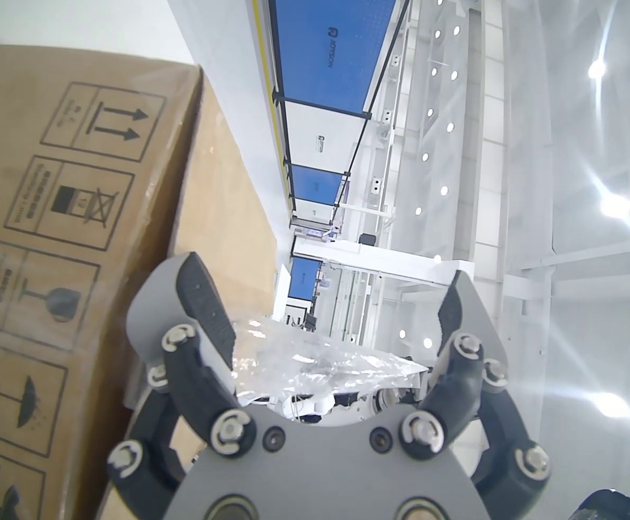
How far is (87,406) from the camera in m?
0.089

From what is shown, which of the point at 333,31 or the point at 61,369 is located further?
the point at 333,31

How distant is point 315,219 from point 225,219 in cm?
710.4

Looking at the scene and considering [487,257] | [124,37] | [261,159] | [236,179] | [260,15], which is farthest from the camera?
[487,257]

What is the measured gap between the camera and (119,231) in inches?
3.93

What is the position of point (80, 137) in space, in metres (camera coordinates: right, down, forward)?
(-0.100, -0.052, 0.105)

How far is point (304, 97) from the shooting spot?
9.303ft

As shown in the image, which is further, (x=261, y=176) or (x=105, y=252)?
(x=261, y=176)

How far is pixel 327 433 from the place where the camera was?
0.062 meters

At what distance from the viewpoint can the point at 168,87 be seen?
113mm

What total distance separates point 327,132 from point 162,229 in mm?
3642

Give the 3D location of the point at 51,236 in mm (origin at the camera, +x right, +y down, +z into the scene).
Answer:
(-103, -9, 97)

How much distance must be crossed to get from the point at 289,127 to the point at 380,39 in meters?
1.628

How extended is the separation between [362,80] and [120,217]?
9.862 feet

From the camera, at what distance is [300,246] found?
842.4cm

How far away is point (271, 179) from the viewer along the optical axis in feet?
12.425

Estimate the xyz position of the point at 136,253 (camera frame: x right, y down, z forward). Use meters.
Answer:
(-0.071, -0.003, 0.101)

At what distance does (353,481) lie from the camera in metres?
0.055

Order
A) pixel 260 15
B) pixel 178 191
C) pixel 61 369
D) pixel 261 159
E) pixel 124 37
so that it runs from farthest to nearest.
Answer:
pixel 261 159, pixel 260 15, pixel 124 37, pixel 178 191, pixel 61 369

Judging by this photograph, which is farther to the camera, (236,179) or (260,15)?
(260,15)

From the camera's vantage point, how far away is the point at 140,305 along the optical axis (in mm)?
81

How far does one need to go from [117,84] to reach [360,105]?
3.194m

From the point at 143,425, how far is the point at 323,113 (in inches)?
136.27
